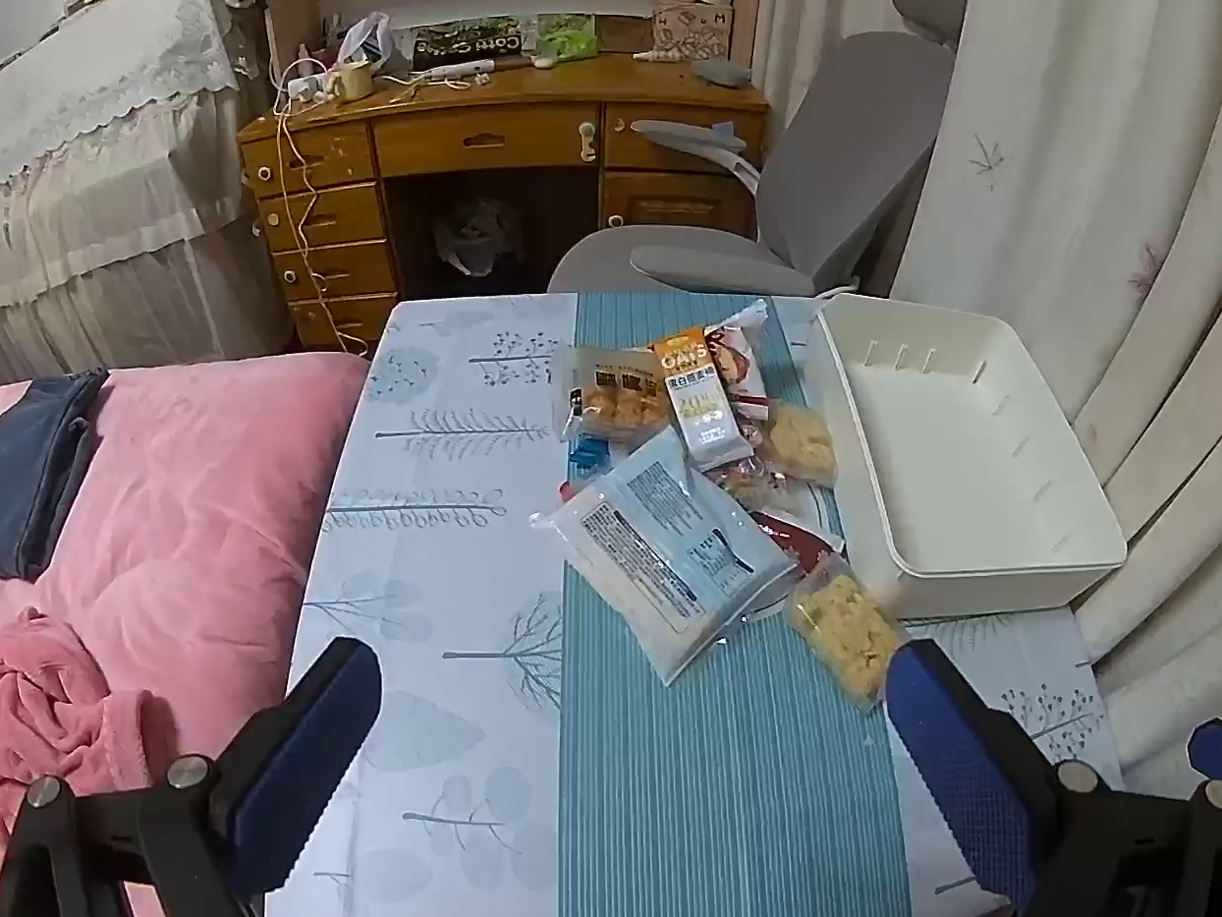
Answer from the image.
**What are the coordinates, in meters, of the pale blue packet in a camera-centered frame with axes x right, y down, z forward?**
(0.015, 0.041, 0.425)

